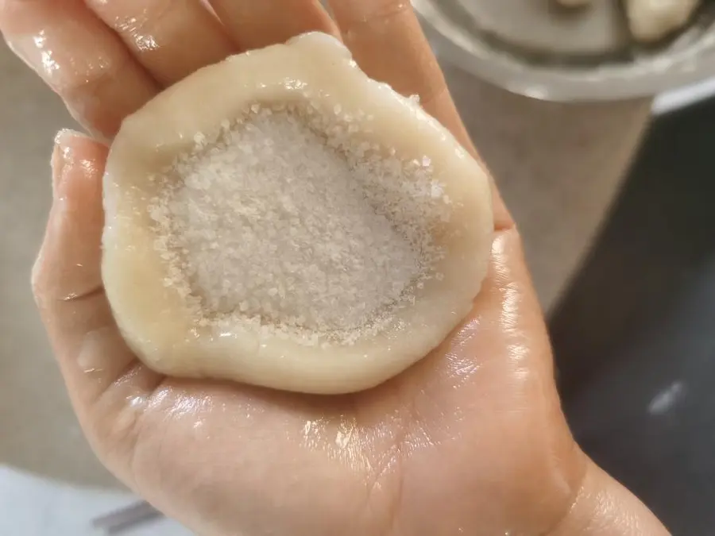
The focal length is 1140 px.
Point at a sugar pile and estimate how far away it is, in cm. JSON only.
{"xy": [298, 225], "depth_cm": 22.0}
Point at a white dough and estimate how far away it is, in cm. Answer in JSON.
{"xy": [290, 224], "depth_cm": 22.0}
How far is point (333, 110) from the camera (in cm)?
22.0
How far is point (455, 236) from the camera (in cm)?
22.2
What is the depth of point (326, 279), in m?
0.222
